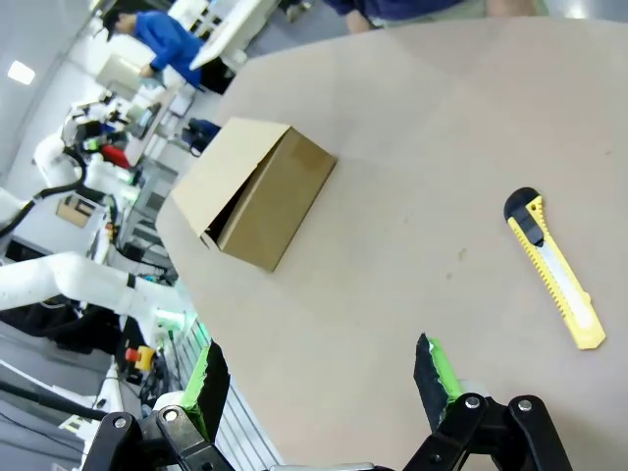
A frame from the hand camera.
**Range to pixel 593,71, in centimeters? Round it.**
24cm or so.

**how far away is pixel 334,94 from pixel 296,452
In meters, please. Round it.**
Roughly 0.53m.

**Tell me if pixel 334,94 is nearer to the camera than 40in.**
yes

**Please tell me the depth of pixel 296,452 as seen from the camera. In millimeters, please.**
344mm or so.

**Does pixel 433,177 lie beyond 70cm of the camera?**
no

